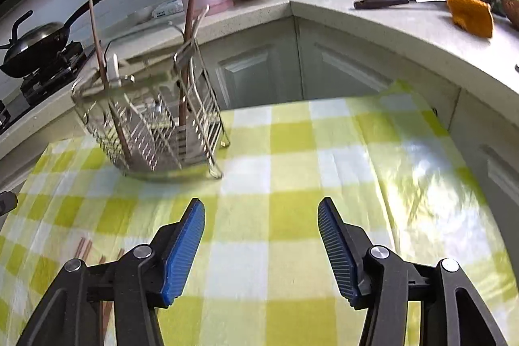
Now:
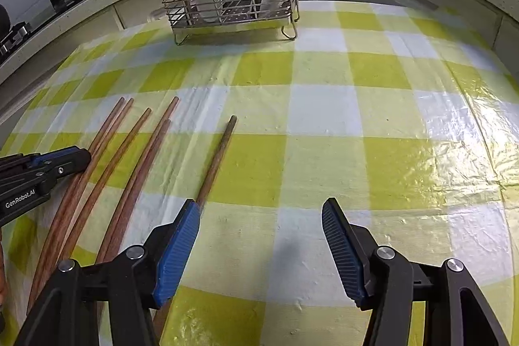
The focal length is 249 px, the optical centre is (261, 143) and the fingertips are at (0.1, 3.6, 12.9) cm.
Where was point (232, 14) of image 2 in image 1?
[161, 162]
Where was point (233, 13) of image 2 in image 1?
[162, 161]
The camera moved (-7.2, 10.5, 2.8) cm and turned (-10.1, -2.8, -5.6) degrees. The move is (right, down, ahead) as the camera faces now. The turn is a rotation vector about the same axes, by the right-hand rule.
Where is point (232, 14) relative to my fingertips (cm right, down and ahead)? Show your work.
Match in image 1: (161, 162)
Lens distortion: too large to triangulate
Estimated depth ≈ 25.4 cm
Right of the camera ≈ -3.4 cm
Down from the camera ≈ -14.6 cm
Offset = (right, down, depth) - fingertips = (-3.4, -14.6, 25.4) - (0.1, 3.6, 12.9) = (-3.5, -18.2, 12.5) cm
Between the fingers? no
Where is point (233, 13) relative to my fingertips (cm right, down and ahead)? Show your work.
Match in image 1: (162, 161)
Lens distortion: too large to triangulate
Estimated depth ≈ 25.6 cm
Right of the camera ≈ -3.2 cm
Down from the camera ≈ -14.8 cm
Offset = (right, down, depth) - fingertips = (-3.2, -14.8, 25.6) - (0.1, 3.6, 12.9) = (-3.3, -18.4, 12.7) cm
Between the fingers? no
